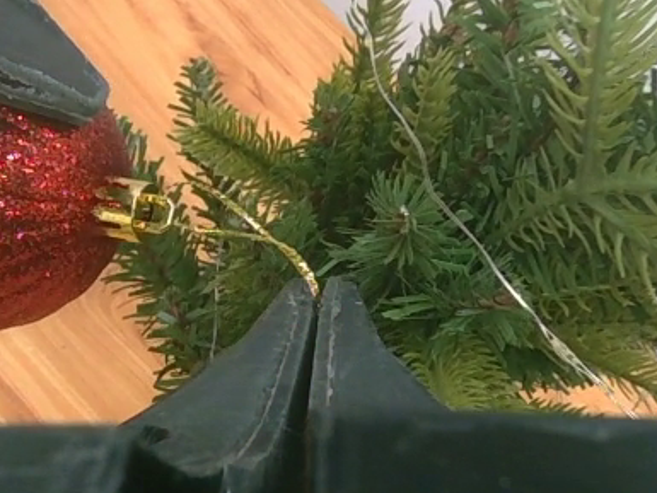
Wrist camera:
Q: What's the camera depth reading for pixel (599, 239)? No need to be exact. Spell it out.
A: fifteen centimetres
Q: What's the camera depth reading for pixel (253, 179)? No need to be exact. Spell it out.
A: twenty-one centimetres
Q: What's the camera depth reading for pixel (352, 374)? No need to be exact. Spell it out.
A: nine centimetres
Q: What's the camera depth reading for pixel (7, 307)? No need to be exact. Spell it out.
A: fourteen centimetres
Q: What's the camera depth reading for pixel (304, 237)? No need to be exact. Spell it out.
A: eighteen centimetres
